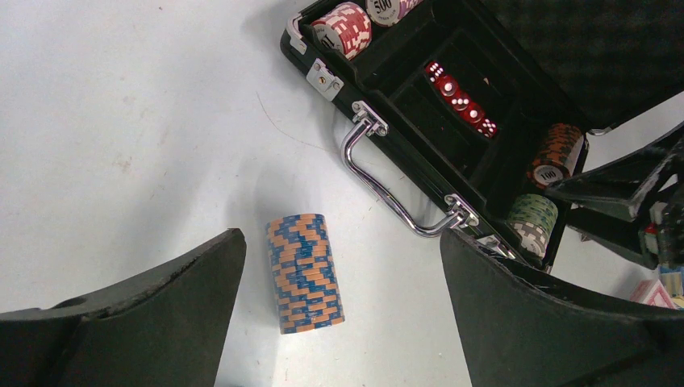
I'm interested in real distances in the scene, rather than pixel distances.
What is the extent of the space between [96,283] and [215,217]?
7.3 cm

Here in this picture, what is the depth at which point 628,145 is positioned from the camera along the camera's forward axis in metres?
0.500

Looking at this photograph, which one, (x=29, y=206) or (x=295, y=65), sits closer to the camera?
(x=29, y=206)

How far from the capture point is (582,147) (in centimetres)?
37.3

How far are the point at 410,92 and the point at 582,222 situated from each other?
0.209 metres

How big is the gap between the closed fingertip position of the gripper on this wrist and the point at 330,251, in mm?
68

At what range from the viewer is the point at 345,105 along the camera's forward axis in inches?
10.80

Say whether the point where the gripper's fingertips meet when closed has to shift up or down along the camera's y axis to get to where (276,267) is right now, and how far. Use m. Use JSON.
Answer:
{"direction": "down", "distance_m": 0.025}

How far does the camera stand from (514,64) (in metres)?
0.373

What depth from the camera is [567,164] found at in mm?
339

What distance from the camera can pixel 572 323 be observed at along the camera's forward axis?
6.2cm

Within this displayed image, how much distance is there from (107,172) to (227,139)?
7.6 cm

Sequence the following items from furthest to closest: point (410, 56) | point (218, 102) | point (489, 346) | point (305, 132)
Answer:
point (410, 56) → point (305, 132) → point (218, 102) → point (489, 346)

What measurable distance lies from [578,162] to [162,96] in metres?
0.398

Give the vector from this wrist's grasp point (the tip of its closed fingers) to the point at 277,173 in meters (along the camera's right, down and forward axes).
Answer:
(-0.047, -0.033, 0.104)

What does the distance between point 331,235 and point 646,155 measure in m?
0.265

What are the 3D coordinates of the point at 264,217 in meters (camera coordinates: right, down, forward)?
(-0.055, 0.016, 0.239)

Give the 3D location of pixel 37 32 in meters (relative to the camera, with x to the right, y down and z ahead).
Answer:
(-0.192, -0.101, 0.216)

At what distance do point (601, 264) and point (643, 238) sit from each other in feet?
0.418

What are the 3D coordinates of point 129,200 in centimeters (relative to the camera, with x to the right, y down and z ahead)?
(-13.0, 0.4, 20.8)

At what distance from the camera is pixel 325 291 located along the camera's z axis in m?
0.198

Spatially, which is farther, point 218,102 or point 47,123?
point 218,102

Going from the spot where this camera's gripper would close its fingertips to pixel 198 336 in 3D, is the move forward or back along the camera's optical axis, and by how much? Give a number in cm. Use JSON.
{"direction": "back", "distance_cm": 4.7}

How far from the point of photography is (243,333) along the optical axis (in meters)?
0.211

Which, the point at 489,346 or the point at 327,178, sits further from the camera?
the point at 327,178

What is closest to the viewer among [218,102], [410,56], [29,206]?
[29,206]

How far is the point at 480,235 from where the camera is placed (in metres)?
0.285
